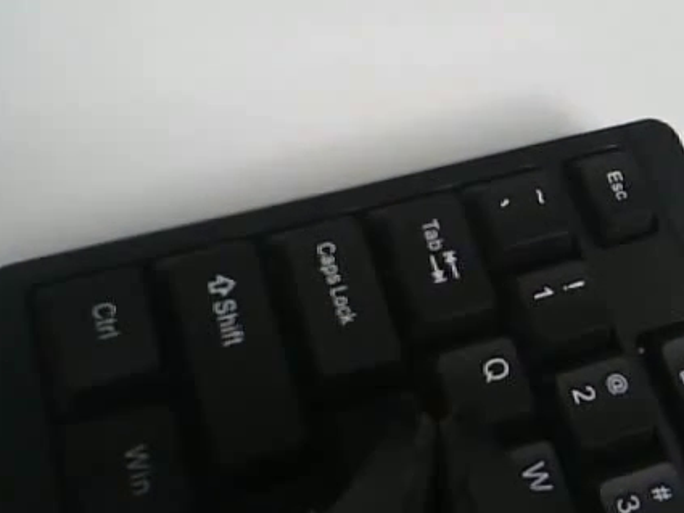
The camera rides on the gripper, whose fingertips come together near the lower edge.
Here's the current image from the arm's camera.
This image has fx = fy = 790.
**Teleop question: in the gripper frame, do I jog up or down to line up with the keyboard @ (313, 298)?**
Up.

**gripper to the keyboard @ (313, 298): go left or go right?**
Left.

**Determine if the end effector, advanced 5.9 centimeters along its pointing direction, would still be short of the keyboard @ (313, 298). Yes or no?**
No.

